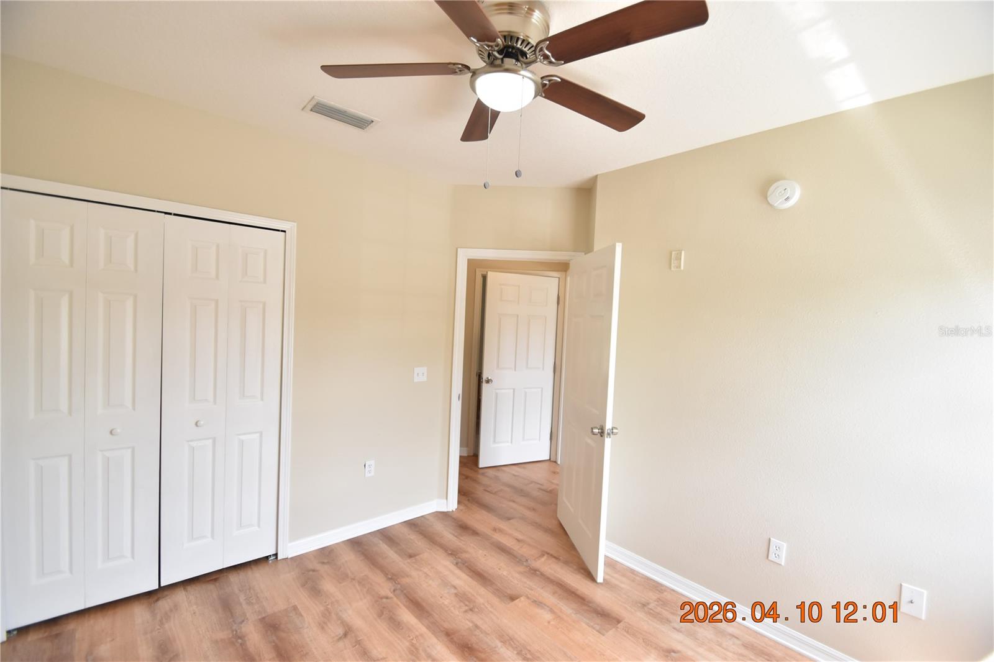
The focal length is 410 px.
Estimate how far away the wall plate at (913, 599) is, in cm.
177.9
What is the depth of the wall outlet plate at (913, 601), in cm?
177.9
